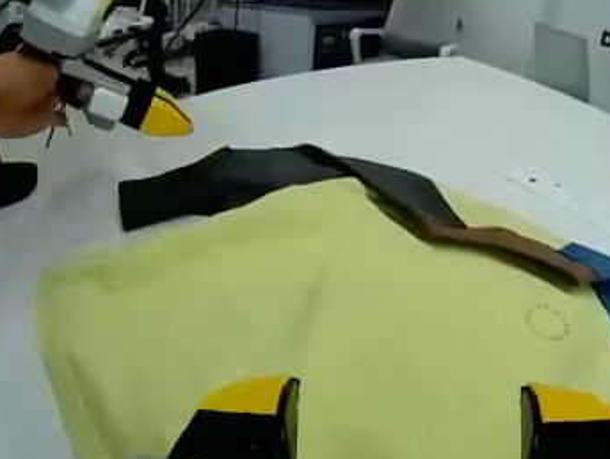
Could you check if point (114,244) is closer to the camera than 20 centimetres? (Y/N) N.
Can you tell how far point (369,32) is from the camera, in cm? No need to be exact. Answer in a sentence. Relative to the camera, point (369,32) sits at a depth of 199 centimetres.
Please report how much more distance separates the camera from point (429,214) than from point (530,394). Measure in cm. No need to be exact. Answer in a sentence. Behind point (530,394), at a greater camera distance, sits point (429,214), by 21 centimetres.
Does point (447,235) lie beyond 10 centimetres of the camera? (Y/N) Y.
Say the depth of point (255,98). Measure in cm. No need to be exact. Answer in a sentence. Point (255,98) lies at roughly 55 centimetres from the camera.
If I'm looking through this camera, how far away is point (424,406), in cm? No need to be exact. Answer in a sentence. The camera is separated from point (424,406) by 18 centimetres.
